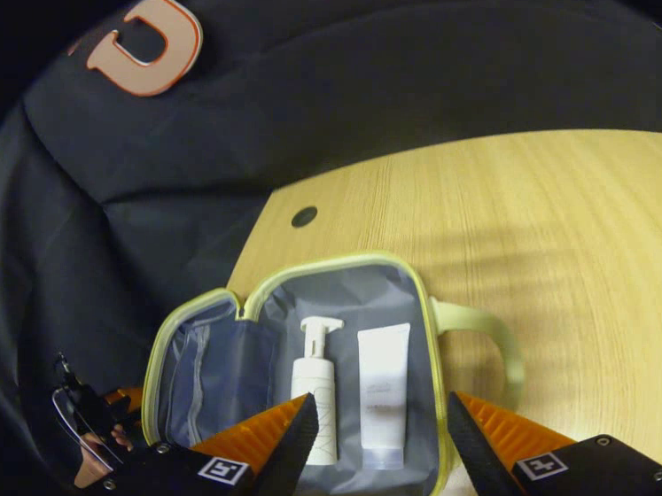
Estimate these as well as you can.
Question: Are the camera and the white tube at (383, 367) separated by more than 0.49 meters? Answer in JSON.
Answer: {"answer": false}

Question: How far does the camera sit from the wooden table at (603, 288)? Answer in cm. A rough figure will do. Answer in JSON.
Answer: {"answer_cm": 19}

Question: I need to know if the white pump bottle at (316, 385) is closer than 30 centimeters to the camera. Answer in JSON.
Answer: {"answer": true}

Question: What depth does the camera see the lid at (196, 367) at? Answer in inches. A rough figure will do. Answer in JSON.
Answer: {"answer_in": 13}

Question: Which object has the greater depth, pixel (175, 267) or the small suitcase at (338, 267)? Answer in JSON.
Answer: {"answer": "pixel (175, 267)"}

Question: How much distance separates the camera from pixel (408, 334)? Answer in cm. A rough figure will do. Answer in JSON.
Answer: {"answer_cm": 26}

